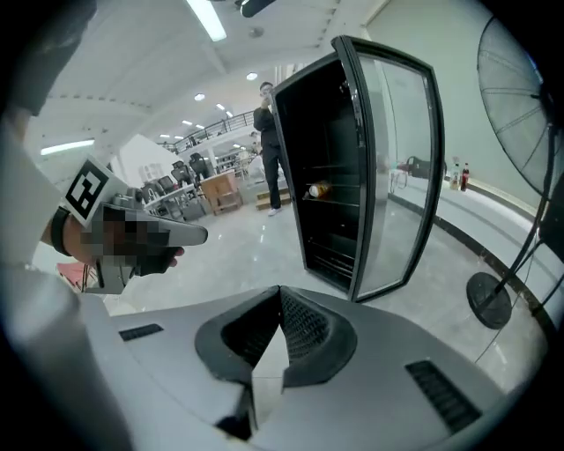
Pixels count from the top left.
For pixel (192, 298) and the fridge shelf at pixel (339, 199), how much farther from the camera is the first?
Answer:
28.3 cm
Of pixel (264, 267) and pixel (246, 255), is the latter farther from the camera?
Answer:
Yep
Identify the one closer to the camera: pixel (212, 181) or pixel (277, 107).
Answer:
Pixel (277, 107)
Depth of pixel (400, 161) from the viewer?
Answer:
32.5 cm
Estimate the true distance between the fridge shelf at pixel (339, 199) and pixel (400, 161).
Answer:
28.6 cm
What's the camera depth reading for pixel (193, 270)?
Answer:
115.7 cm
